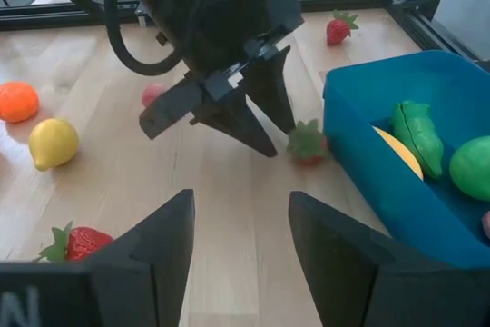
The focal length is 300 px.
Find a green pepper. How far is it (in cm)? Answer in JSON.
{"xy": [414, 127], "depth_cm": 26.0}
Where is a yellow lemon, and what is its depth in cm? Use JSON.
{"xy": [53, 142], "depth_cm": 28.0}
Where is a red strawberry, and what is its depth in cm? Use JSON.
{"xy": [338, 27], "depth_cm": 41.2}
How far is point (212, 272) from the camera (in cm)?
21.7
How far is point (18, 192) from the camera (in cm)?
28.4
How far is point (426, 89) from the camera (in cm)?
28.4
